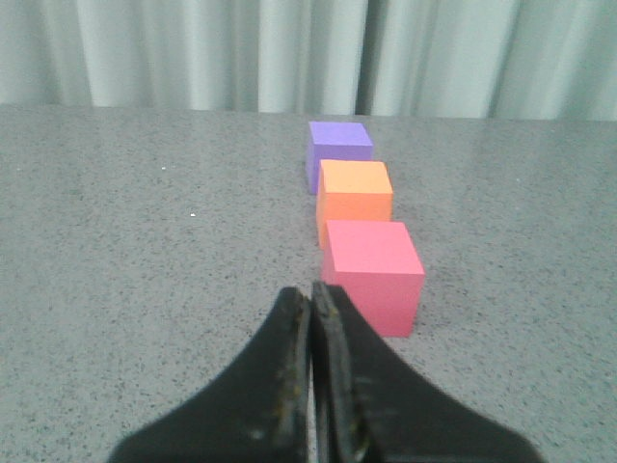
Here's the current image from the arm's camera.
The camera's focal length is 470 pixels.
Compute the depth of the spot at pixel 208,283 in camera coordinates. 37.9 centimeters
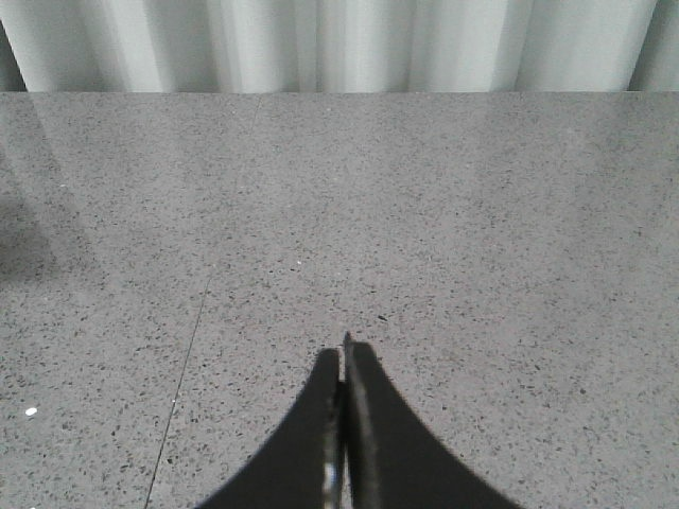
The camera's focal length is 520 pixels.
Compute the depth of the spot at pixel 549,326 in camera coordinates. 34.8 centimeters
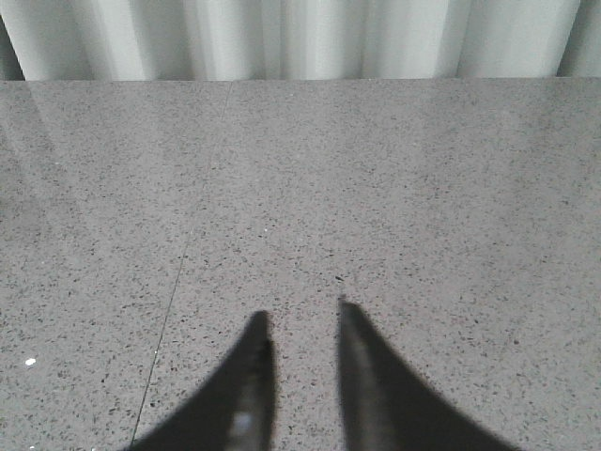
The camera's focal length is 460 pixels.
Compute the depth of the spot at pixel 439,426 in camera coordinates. 6.5 centimeters
